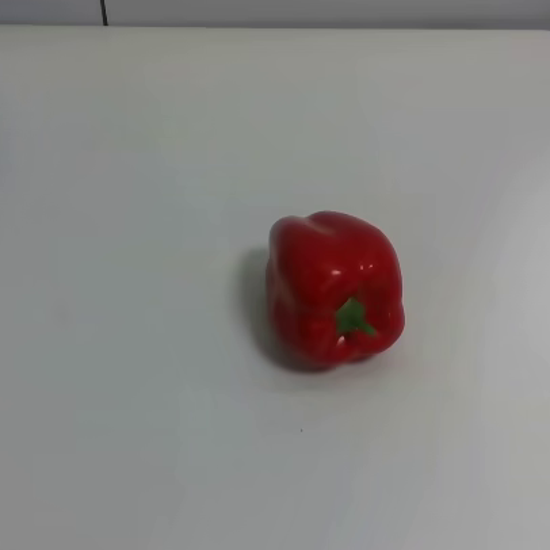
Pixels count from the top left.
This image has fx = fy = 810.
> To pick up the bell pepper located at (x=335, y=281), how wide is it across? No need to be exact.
0.07 meters
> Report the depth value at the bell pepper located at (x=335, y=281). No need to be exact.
0.42 meters
